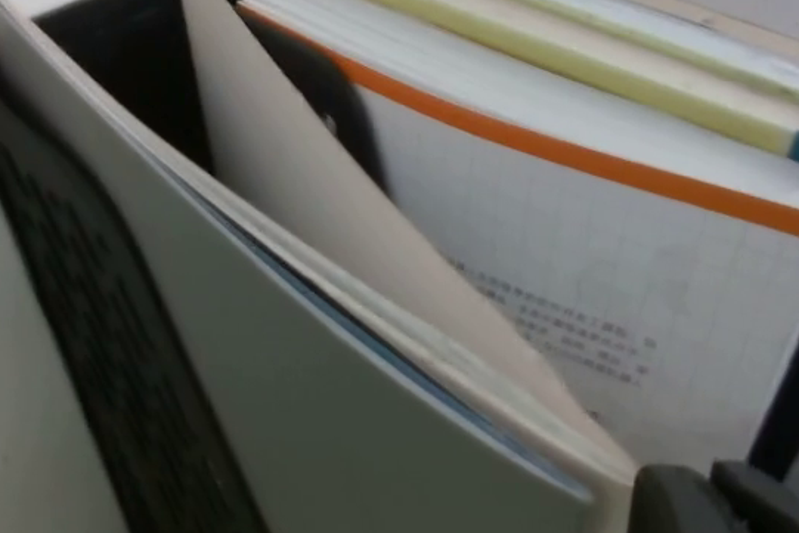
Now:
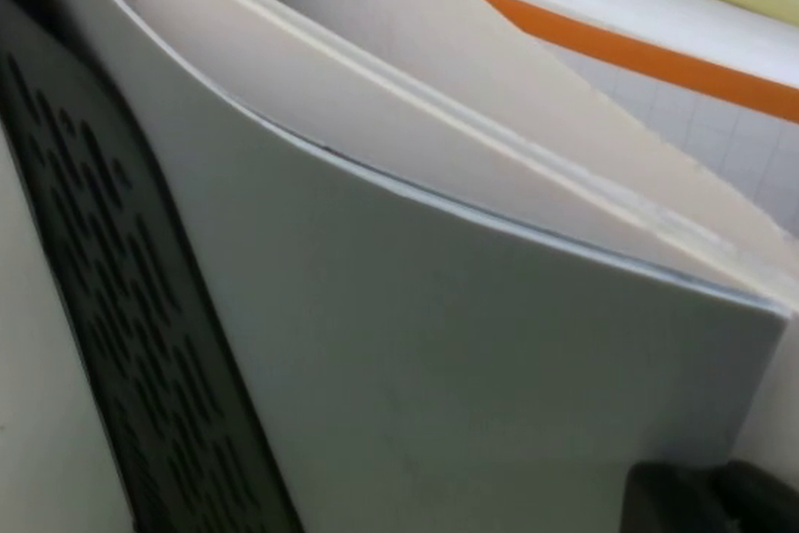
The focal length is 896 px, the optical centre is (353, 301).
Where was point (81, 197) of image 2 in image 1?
[69, 258]
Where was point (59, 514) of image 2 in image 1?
out of view
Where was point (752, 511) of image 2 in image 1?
on the gripper
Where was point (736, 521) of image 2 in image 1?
on the gripper
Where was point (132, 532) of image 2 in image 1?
out of view
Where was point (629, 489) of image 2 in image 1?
on the gripper
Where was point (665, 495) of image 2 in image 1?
on the gripper
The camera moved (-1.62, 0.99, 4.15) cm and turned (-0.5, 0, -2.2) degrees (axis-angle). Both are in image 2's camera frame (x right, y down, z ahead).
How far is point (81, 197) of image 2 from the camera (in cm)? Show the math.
Match in image 1: (69, 258)
Lens distortion: small
With the camera's turn undone = (69, 258) rotated by (0.5, 0, 2.2) degrees = (71, 239)
Parallax in y = 239 − 197 = 42 px
Pixels from centre = 239 − 301 = -62 px
Depth = (focal length × move down − pixels from centre × move ahead) ÷ parallax = (896 × 0.99 − (-62) × 4.15) ÷ 42 = (887.04 − (-257.3)) ÷ 42 = 1144.34 ÷ 42 = 27.2 cm
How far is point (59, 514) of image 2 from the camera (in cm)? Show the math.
Match in image 1: out of view, so can't triangulate
Depth ≈ 40.6 cm
